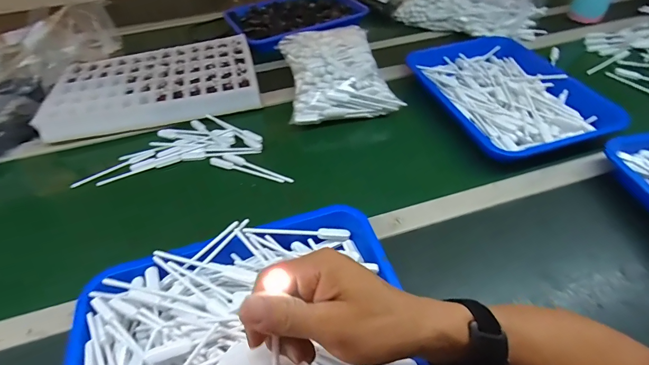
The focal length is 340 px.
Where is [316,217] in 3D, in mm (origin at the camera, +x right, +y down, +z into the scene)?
(-11, 49, 476)

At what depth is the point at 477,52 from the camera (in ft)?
2.62

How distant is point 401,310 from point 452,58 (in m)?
0.70

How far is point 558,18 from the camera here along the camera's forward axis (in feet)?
2.96

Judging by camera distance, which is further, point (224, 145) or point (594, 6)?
point (594, 6)

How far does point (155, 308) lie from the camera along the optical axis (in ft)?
1.30

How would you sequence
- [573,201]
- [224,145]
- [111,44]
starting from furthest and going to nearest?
[111,44] > [224,145] > [573,201]

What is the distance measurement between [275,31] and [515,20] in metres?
0.60

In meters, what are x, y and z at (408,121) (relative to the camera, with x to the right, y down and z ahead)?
(0.169, -0.122, 0.697)

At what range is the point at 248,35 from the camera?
0.93 metres

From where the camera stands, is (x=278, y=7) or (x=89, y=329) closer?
(x=89, y=329)

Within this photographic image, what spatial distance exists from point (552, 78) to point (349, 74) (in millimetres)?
399

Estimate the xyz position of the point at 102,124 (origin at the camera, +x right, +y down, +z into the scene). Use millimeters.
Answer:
(-435, -115, 677)

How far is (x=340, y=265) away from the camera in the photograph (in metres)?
0.24

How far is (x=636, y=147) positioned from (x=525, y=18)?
465mm

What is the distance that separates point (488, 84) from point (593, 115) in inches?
7.38

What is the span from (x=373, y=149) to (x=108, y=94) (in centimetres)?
55.4

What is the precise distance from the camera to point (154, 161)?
63.0cm

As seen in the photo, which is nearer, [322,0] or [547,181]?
[547,181]

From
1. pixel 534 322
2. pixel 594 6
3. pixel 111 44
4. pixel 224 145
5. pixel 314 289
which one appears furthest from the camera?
pixel 594 6

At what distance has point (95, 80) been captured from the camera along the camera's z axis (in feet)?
2.48

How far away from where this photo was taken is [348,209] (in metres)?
0.47

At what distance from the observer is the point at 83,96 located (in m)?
0.70
